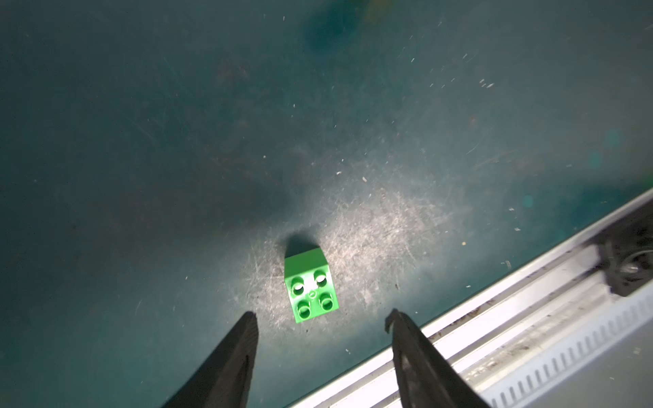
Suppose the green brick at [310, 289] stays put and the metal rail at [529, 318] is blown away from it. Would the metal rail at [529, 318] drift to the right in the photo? Yes.
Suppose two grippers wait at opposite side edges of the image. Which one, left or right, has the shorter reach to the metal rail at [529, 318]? Right.
